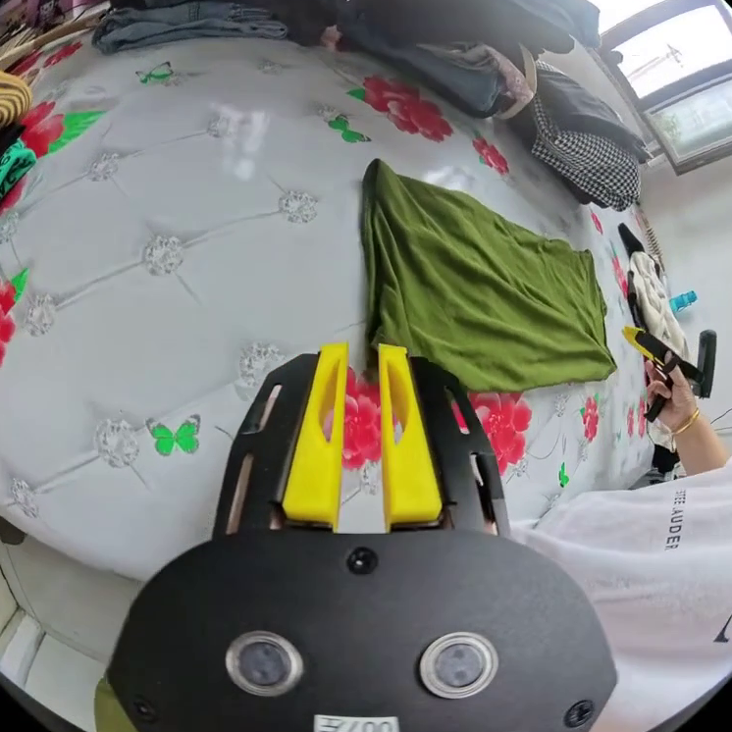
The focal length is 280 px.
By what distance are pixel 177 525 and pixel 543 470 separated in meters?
0.45

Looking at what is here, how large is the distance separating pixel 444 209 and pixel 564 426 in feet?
1.25

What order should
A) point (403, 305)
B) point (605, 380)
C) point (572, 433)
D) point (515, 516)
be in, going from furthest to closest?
1. point (605, 380)
2. point (572, 433)
3. point (515, 516)
4. point (403, 305)

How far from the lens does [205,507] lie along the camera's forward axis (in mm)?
180

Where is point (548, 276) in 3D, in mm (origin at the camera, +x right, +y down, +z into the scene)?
(300, -144, 380)

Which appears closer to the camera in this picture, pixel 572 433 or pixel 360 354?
pixel 360 354

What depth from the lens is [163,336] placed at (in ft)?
0.60

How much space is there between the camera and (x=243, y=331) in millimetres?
210

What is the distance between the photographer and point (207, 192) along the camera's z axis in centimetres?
19.9

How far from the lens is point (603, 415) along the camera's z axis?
0.46m

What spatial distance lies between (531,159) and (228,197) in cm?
64.9

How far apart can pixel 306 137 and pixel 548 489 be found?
1.886ft

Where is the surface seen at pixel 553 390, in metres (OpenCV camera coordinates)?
(0.292, 0.041, 0.372)

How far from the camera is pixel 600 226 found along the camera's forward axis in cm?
61.3

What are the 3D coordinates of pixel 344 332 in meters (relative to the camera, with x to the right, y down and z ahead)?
(-0.019, -0.030, 0.245)

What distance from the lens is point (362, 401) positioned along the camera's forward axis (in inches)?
9.68

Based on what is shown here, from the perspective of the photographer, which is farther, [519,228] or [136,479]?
[519,228]

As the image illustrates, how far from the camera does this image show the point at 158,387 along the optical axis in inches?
7.00

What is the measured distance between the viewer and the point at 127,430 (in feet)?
0.53

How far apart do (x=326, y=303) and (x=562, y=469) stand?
1.453ft

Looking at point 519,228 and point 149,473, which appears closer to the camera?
point 149,473

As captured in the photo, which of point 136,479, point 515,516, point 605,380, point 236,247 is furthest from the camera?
point 605,380

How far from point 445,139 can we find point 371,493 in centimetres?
49.7
